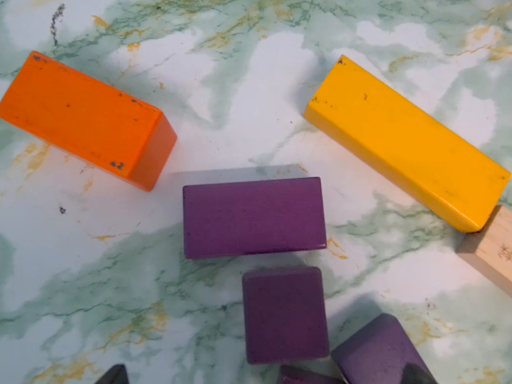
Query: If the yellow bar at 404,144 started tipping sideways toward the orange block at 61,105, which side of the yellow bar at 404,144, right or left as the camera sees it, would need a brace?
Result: left
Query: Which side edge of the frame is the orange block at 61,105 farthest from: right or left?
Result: right
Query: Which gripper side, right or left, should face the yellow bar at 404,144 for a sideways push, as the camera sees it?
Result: right
